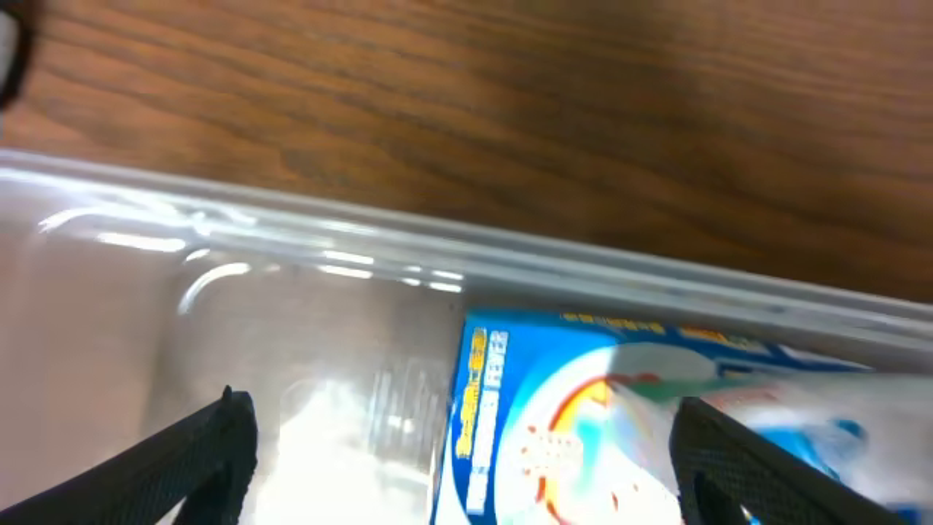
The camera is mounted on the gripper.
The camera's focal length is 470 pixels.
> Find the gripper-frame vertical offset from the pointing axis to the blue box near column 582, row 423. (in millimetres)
49 mm down.
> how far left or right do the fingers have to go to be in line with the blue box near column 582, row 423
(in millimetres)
42 mm right.
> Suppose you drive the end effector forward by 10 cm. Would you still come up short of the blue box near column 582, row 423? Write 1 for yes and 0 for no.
0
